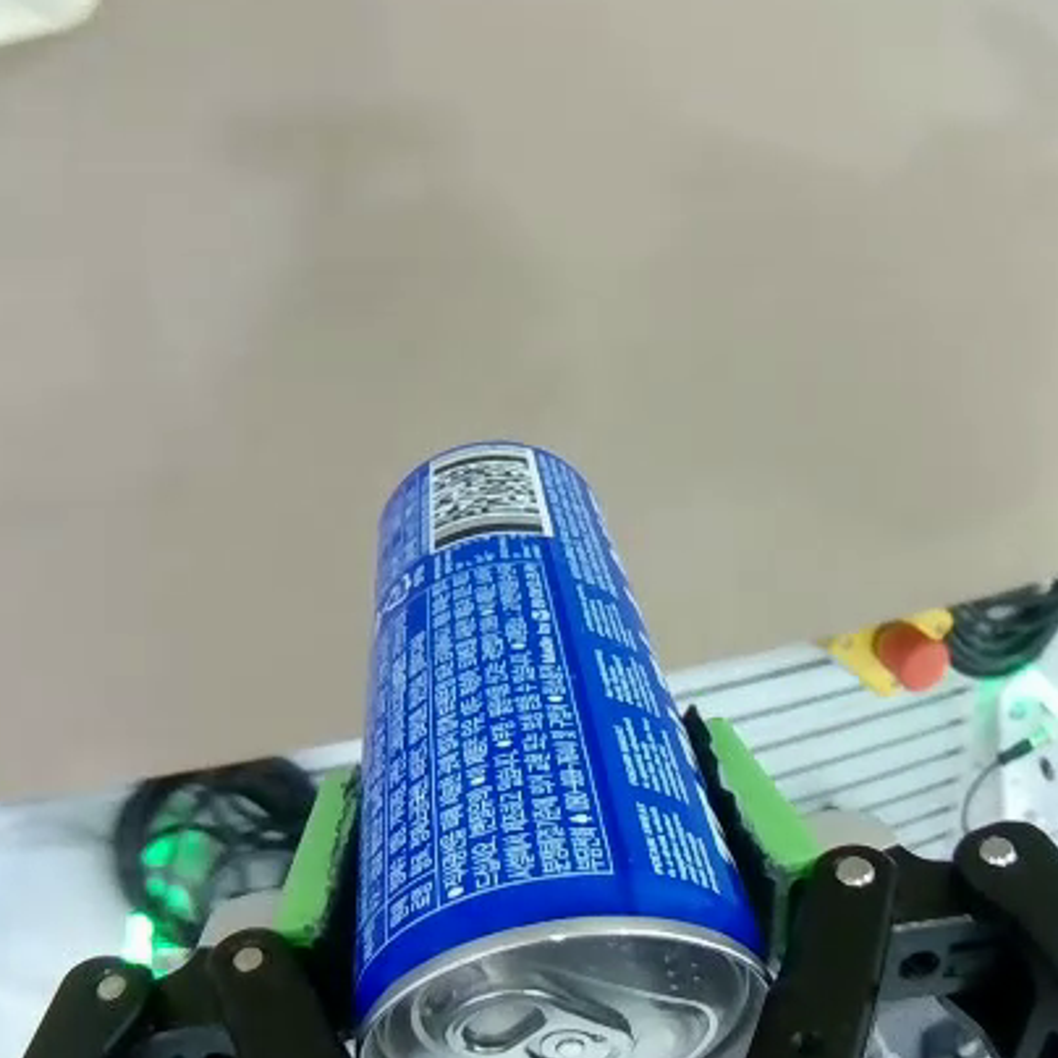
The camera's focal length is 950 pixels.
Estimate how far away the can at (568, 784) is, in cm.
14.0
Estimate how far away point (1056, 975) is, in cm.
8.6
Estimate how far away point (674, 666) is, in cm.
47.4
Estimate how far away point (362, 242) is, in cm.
37.7
